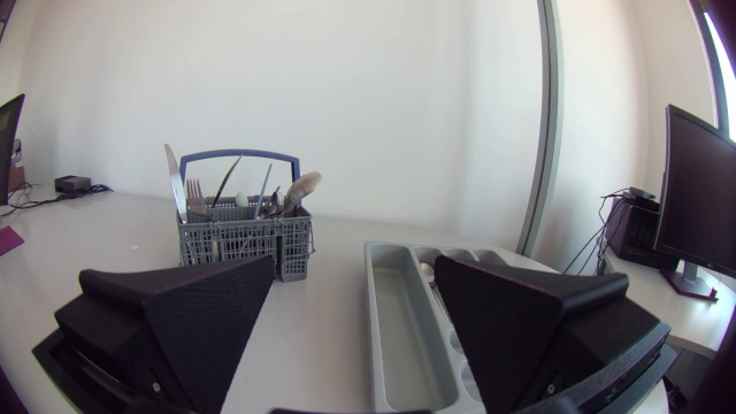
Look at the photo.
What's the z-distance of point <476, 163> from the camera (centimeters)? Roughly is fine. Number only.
81

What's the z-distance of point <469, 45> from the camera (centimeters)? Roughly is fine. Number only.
72

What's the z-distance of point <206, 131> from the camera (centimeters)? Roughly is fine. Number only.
74

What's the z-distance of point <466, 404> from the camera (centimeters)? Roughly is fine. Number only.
17

